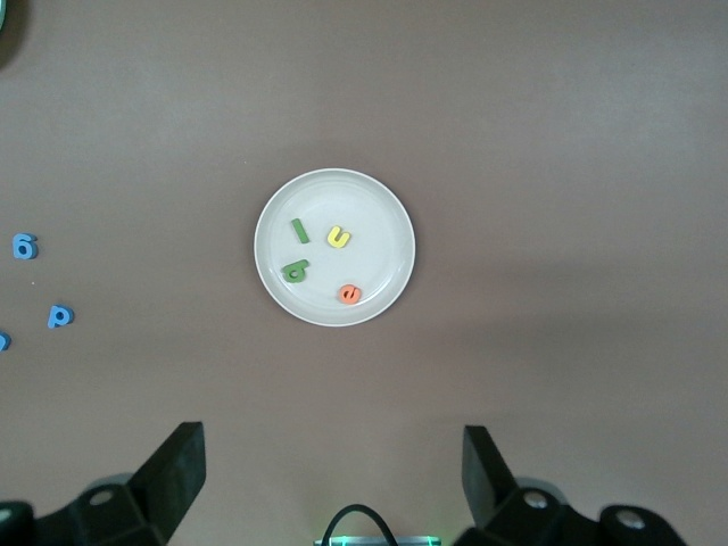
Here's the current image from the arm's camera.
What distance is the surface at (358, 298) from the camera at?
578 mm
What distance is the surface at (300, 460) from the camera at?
638 mm
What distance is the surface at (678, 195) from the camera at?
556 mm
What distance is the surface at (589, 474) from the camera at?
645 mm
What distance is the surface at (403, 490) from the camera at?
650 mm
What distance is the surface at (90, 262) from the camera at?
572 mm
